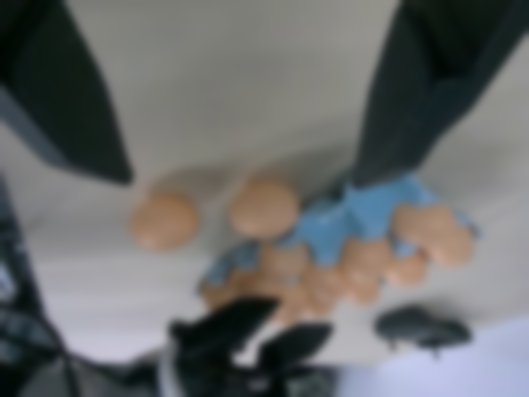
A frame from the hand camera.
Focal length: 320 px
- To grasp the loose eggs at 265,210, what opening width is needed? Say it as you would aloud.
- five centimetres
